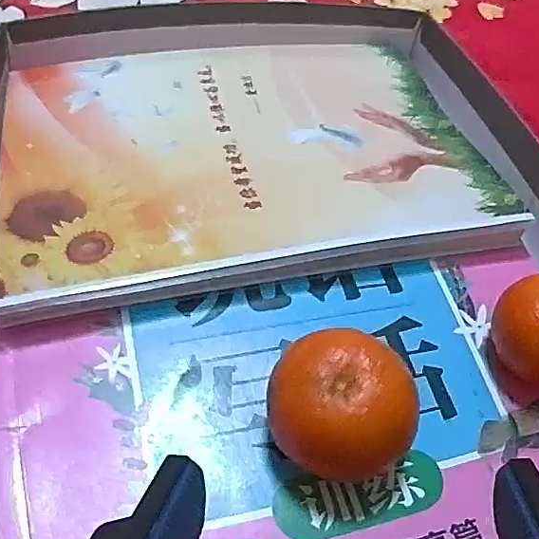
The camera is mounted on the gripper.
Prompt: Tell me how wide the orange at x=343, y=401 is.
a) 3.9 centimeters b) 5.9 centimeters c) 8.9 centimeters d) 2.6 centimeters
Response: a

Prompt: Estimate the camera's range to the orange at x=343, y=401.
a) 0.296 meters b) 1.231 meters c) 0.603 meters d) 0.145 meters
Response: d

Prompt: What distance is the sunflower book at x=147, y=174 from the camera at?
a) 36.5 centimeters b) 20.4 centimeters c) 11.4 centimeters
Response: b

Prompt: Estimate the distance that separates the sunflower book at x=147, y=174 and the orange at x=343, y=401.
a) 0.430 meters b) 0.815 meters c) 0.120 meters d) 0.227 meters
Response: c

